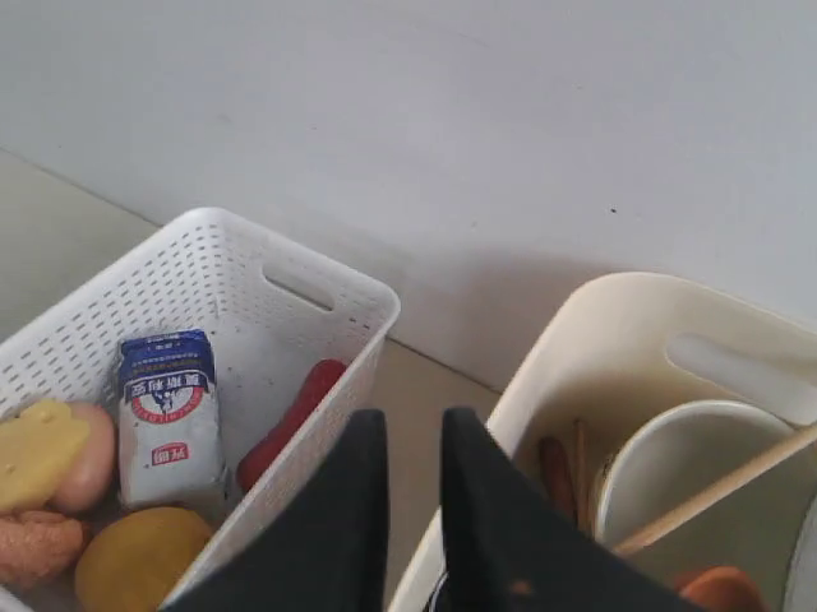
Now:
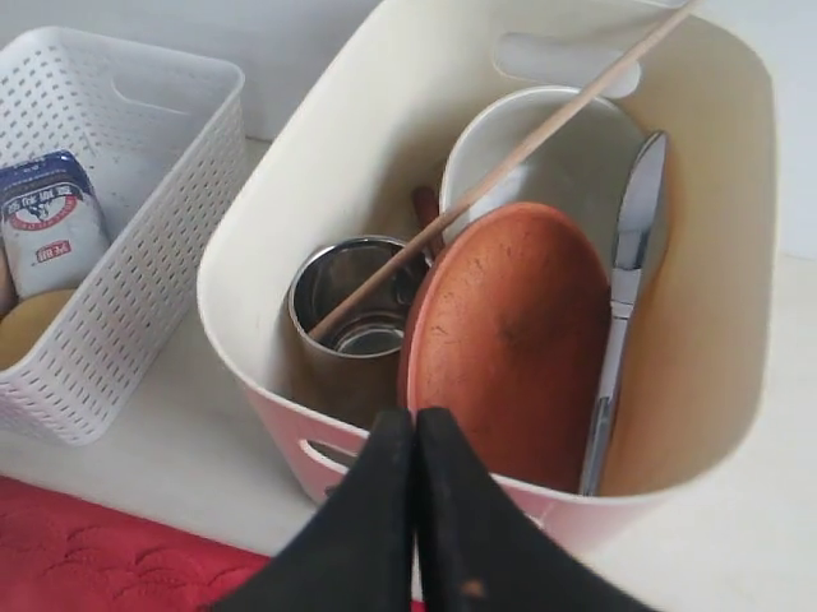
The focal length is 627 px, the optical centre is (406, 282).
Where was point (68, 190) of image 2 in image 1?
[196, 380]
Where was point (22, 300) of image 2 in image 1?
[127, 511]
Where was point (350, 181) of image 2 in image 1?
hidden
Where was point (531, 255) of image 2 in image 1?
out of view
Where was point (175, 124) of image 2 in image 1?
[310, 317]
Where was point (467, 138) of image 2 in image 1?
[636, 444]
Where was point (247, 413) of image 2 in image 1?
out of view
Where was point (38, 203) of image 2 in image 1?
[165, 390]
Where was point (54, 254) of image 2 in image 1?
[170, 458]
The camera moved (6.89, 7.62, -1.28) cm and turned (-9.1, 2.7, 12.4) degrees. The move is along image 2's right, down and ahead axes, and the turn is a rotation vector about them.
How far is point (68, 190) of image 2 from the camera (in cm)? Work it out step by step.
In image 1: (196, 380)
Lens distortion: small
Without the rotation = (196, 380) rotated by (9.1, -2.7, -12.4) degrees = (182, 327)
Shift in y = 327 - 190 = 137 px
Pixels from centre = 327 - 282 = 45 px
Depth = (focal length * move down - pixels from centre * move ahead) / shift = (627 * 7.62 - 45 * (-1.28)) / 137 = (4777.74 - (-57.6)) / 137 = 4835.34 / 137 = 35.3 cm
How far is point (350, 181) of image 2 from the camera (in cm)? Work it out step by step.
In image 1: hidden, so can't triangulate
Depth by eye ~ 31.5 cm
